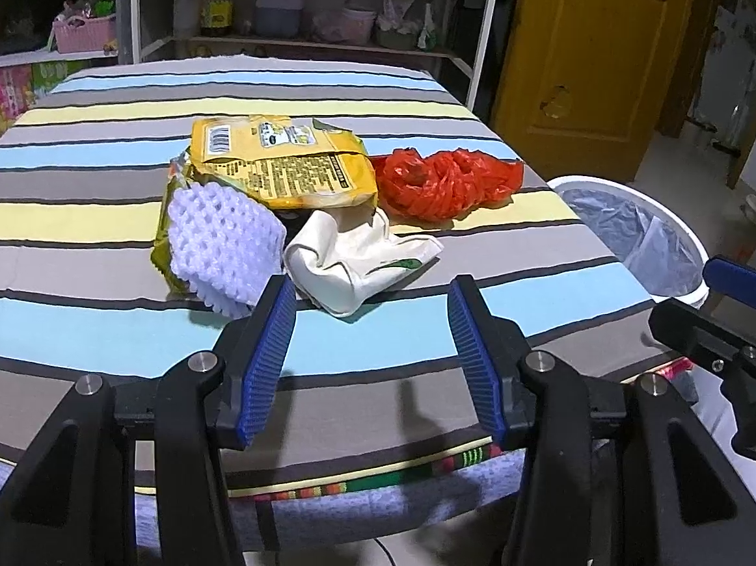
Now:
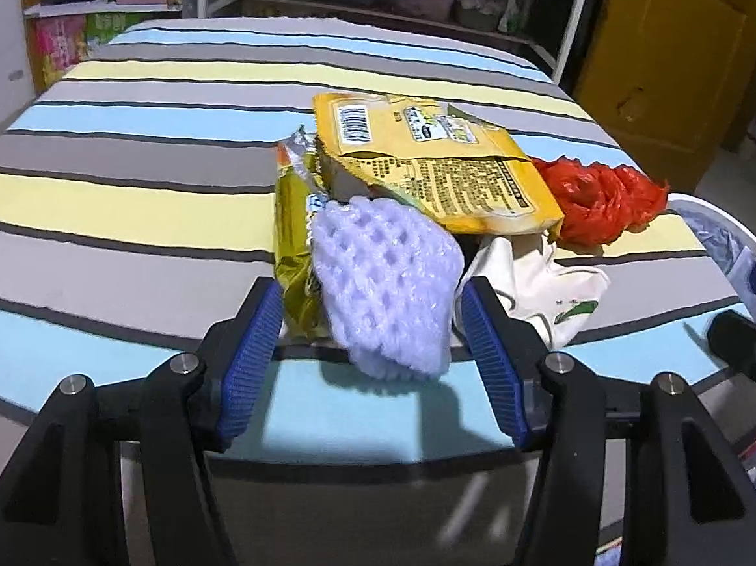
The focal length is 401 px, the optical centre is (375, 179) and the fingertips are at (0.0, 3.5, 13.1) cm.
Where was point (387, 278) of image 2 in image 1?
[204, 231]
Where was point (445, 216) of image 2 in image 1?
[274, 198]
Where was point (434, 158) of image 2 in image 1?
[274, 158]
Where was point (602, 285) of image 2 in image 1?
[431, 249]
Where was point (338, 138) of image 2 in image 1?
[205, 151]
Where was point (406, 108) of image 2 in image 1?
[261, 123]
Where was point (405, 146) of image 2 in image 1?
[254, 151]
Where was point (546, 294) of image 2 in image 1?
[376, 257]
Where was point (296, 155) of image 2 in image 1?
[182, 168]
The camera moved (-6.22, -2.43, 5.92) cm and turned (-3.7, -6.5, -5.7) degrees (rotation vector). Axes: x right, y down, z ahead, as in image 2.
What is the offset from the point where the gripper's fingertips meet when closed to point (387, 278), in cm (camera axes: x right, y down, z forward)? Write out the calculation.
Match in image 1: (204, 231)
Lens distortion: too large to triangulate
Depth ≈ 11.9 cm
Right of the camera = (x − centre x) × depth / focal length = (387 − 375) × 11.9 / 401 = 0.4 cm
Down from the camera = (y − centre y) × depth / focal length = (278 − 179) × 11.9 / 401 = 2.9 cm
From the fingertips = (right, down, depth) − fingertips = (0.4, 2.9, 11.9) − (0.0, 3.5, 13.1) = (0.4, -0.6, -1.2) cm
Between the fingers? yes
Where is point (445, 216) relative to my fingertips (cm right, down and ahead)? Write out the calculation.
Match in image 1: (274, 198)
Lens distortion: small
Without the rotation = (274, 198) rotated by (3.7, 6.5, 5.7) degrees = (321, 164)
Shift in x = 321 − 445 = -124 px
Pixels from centre = 321 − 375 = -54 px
Depth = (focal length × move right − pixels from centre × move ahead) / shift = (401 × (-6.22) − (-54) × 5.92) / (-124) = (-2494.22 − (-319.68)) / (-124) = -2174.54 / (-124) = 17.5 cm
Right of the camera = (x − centre x) × depth / focal length = (445 − 375) × 17.5 / 401 = 3.1 cm
Down from the camera = (y − centre y) × depth / focal length = (216 − 179) × 17.5 / 401 = 1.6 cm
From the fingertips = (right, down, depth) − fingertips = (3.1, 1.6, 17.5) − (0.0, 3.5, 13.1) = (3.1, -1.9, 4.4) cm
Between the fingers? no
